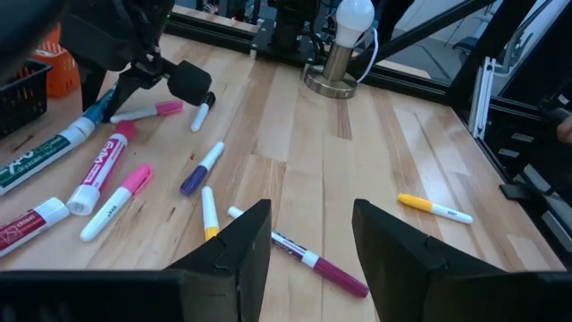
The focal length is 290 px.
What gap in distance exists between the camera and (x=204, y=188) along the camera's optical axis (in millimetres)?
274

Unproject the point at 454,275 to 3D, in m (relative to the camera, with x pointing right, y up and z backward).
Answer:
(0.032, -0.021, -0.055)

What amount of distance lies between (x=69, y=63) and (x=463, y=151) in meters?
0.551

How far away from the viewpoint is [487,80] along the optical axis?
522 mm

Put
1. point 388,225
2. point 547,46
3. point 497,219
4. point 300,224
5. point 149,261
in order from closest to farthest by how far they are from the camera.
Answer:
point 388,225 → point 149,261 → point 300,224 → point 497,219 → point 547,46

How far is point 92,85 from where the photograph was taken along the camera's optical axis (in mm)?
294

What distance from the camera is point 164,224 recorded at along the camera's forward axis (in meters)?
0.244

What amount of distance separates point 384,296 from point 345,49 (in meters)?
0.464

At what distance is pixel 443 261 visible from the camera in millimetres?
62

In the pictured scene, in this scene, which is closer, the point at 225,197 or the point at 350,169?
the point at 225,197

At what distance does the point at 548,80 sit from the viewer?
7.169 ft

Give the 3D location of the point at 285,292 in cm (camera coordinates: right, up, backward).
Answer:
(-0.2, -10.0, -22.3)

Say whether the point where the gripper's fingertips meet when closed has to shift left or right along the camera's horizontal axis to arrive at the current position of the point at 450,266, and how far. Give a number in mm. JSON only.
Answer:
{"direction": "right", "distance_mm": 24}

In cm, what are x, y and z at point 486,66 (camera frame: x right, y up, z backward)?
(36.3, 17.7, -52.2)

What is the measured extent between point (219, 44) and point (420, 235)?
567mm

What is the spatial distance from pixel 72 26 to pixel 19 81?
7.8cm

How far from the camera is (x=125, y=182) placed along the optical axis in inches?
10.02

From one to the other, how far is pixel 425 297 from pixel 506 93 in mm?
3242

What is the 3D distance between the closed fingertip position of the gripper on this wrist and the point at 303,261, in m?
0.146

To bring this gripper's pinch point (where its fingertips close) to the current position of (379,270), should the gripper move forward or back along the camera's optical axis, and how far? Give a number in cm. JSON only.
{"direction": "back", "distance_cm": 2.6}

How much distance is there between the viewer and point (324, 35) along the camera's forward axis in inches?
22.38

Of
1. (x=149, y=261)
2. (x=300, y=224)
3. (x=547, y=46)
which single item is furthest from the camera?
(x=547, y=46)

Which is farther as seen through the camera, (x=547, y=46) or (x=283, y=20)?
(x=547, y=46)

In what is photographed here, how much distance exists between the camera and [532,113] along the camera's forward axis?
609 mm

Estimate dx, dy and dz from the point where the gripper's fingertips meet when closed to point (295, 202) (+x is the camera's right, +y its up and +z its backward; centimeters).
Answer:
(-0.2, -2.1, -18.7)

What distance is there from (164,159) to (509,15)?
0.586m
